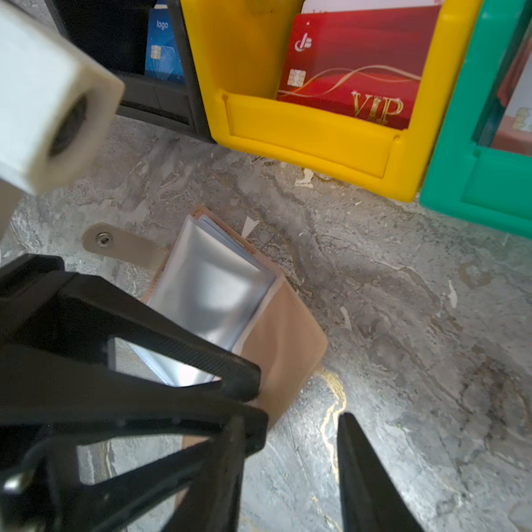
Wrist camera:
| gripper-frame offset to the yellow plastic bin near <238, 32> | left: 1.1 inches / up: 4.7 inches / forward: 5.0 inches |
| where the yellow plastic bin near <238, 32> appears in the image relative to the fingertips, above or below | above |
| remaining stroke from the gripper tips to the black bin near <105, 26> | 7.7 inches |
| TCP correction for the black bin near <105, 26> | left: 5.3 inches / up: 5.3 inches |
